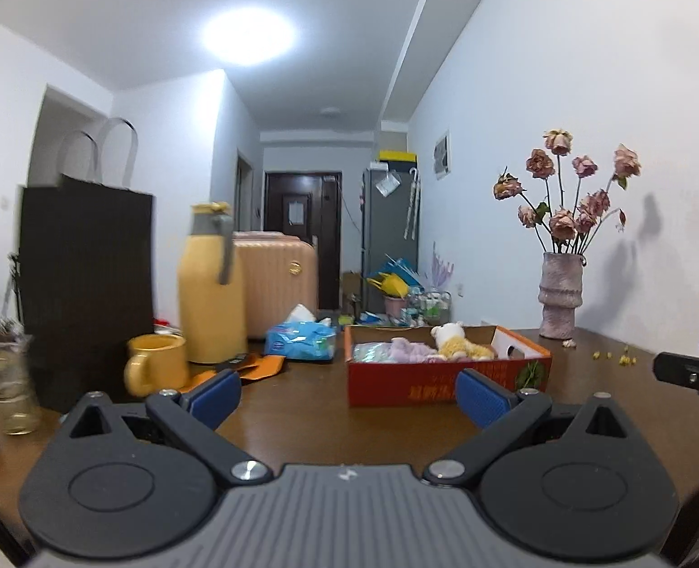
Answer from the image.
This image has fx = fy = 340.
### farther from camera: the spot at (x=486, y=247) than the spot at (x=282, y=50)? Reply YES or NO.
NO.

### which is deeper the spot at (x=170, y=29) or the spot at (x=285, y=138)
spot at (x=285, y=138)

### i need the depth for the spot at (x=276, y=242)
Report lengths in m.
0.76

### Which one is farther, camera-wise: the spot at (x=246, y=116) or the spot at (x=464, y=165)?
spot at (x=246, y=116)

